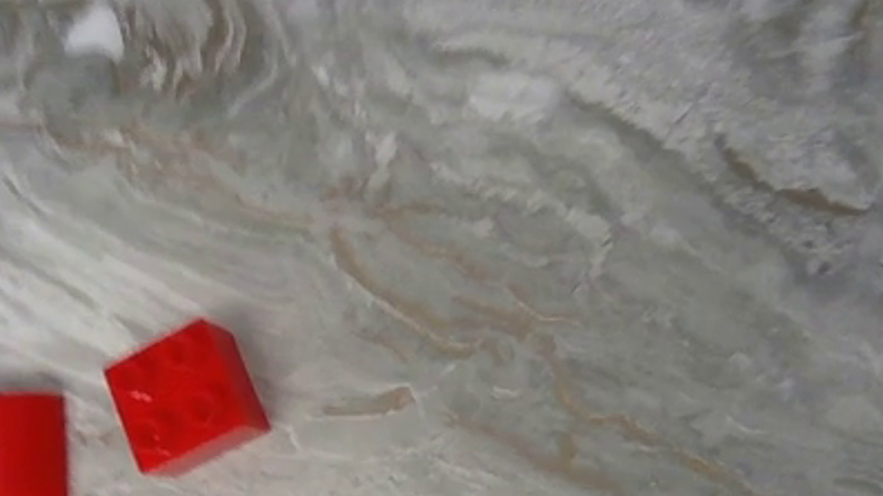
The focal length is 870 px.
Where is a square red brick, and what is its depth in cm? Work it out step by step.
Pixel: (187, 394)
Edge pixels: (124, 427), (248, 367)
Apparent span = √((248 - 124)² + (427 - 367)²) = 138 px
Physical span ≈ 3.6 cm
Depth = focal length · physical span / apparent span = 870 · 3.6 / 138 = 22.7 cm
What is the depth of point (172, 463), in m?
0.23
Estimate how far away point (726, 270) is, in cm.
21.7
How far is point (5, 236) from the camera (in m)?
0.27
